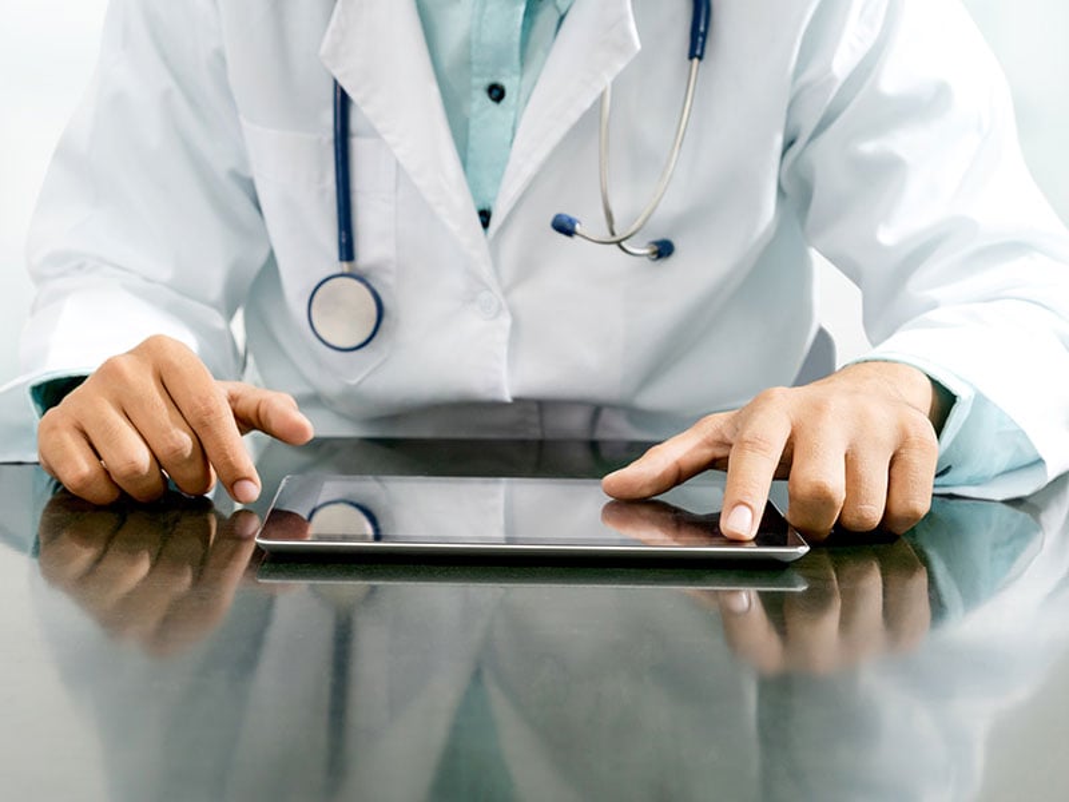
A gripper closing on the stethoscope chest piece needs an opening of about 4.5 cm.
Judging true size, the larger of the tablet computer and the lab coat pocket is the tablet computer.
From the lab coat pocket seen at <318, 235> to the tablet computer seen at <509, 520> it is 33.4 cm.
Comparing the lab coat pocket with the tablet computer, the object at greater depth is the lab coat pocket.
